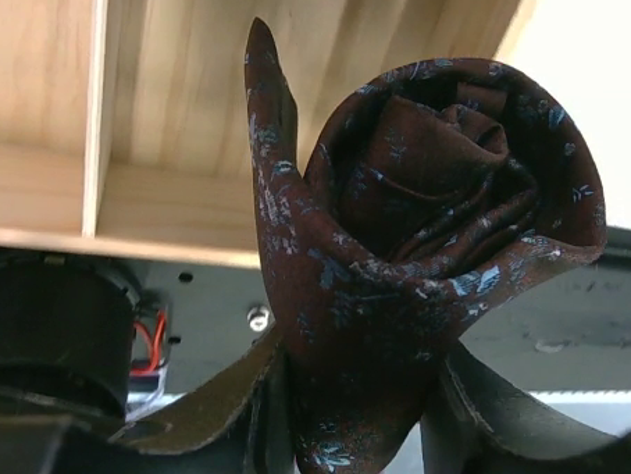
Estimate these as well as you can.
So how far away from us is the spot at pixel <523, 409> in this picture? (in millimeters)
around 79 mm
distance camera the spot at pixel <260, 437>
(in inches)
around 3.3 in
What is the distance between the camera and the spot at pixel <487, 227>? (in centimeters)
around 9.8 cm
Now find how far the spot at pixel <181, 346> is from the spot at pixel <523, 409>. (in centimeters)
around 21.6 cm
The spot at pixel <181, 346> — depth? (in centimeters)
around 27.1 cm
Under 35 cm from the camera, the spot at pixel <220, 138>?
yes
